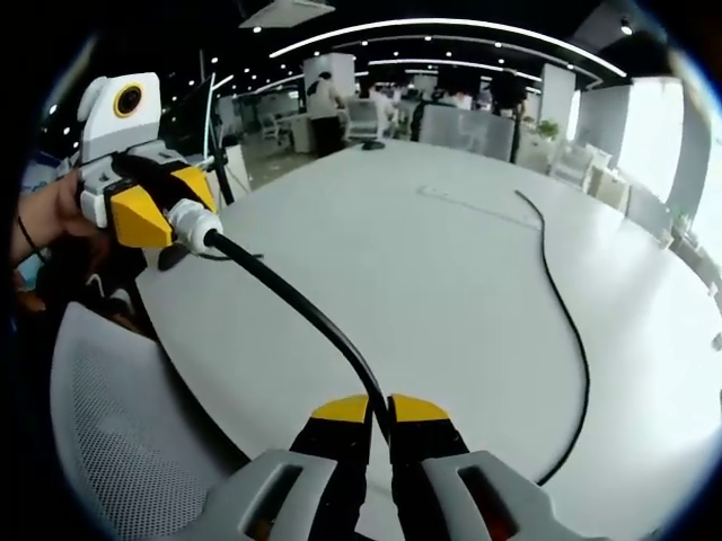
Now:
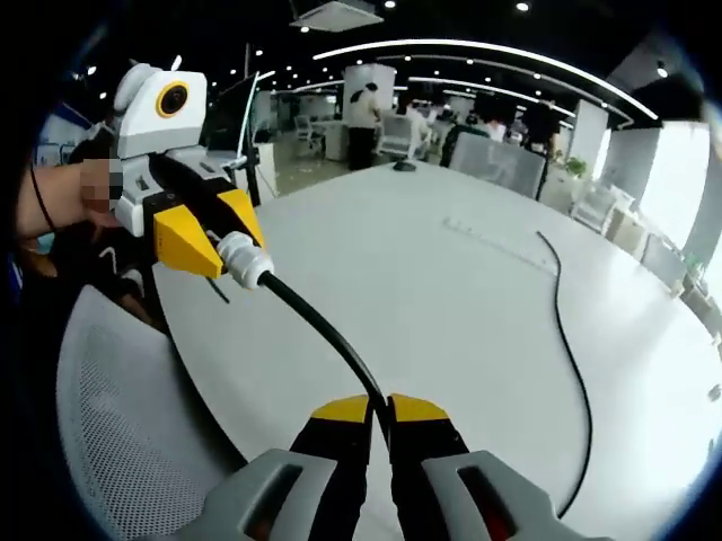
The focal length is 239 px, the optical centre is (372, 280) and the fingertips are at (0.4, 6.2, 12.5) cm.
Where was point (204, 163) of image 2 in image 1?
[162, 153]
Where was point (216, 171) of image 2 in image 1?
[172, 157]
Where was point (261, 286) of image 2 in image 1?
[210, 247]
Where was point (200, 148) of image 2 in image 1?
[159, 141]
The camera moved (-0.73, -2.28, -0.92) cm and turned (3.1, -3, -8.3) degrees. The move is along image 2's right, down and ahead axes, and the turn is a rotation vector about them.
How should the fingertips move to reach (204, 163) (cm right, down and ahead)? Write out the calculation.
Same point in image 1: (162, 153)
Lens distortion: too large to triangulate
Estimated depth: about 13.5 cm
Right of the camera: about -13.0 cm
Down from the camera: about -9.0 cm
Offset = (right, down, depth) - fingertips = (-13.0, -9.0, 13.5) - (0.4, 6.2, 12.5) = (-13.4, -15.2, 1.0) cm
Is that point where the fingertips would close? no
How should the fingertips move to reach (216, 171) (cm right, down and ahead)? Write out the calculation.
Same point in image 1: (172, 157)
Lens distortion: too large to triangulate
Estimated depth: about 13.6 cm
Right of the camera: about -11.6 cm
Down from the camera: about -8.1 cm
Offset = (right, down, depth) - fingertips = (-11.6, -8.1, 13.6) - (0.4, 6.2, 12.5) = (-12.0, -14.3, 1.1) cm
Is that point where the fingertips would close? no
